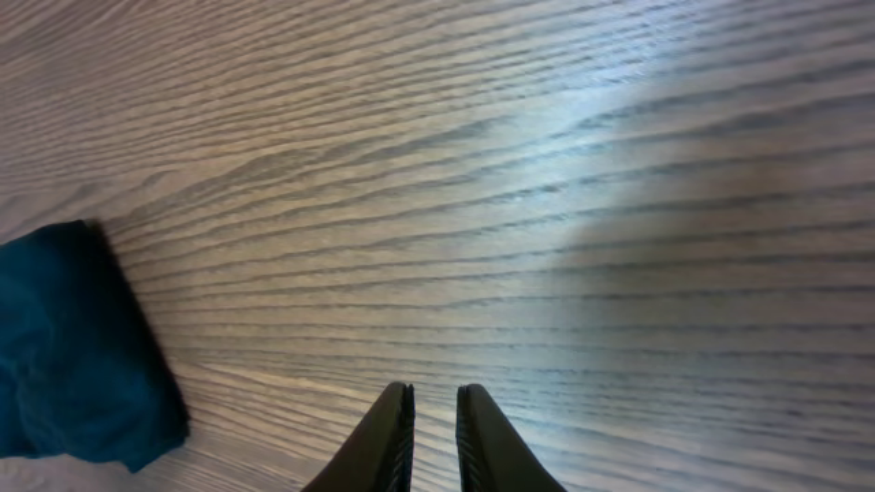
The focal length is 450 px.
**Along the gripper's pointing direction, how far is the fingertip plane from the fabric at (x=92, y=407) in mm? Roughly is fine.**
137mm.

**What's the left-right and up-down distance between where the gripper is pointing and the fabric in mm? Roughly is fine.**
217mm to the left, 139mm down.

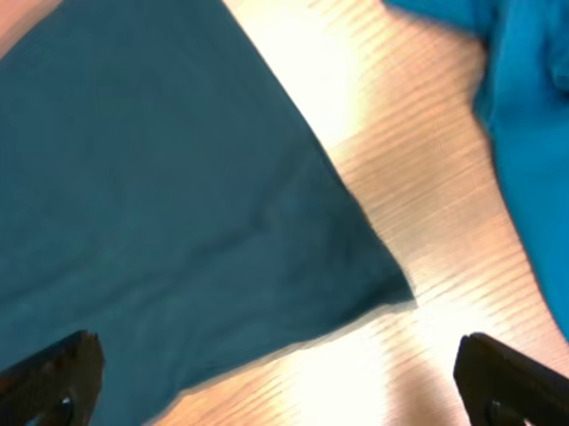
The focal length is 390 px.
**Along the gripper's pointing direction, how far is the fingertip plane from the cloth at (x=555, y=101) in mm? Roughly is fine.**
245mm.

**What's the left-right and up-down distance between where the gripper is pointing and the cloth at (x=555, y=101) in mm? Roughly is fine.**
221mm to the right, 25mm up.

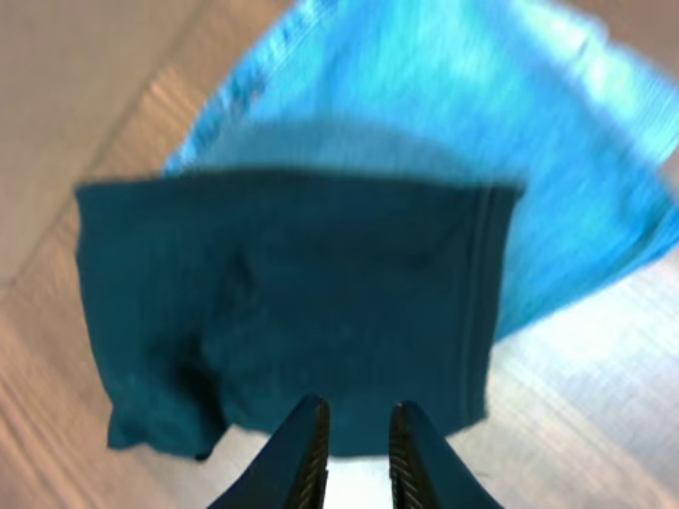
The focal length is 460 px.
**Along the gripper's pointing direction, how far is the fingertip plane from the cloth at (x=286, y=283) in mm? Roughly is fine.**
138mm.

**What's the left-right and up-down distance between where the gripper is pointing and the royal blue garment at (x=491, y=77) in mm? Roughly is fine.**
76mm to the right, 48mm up.

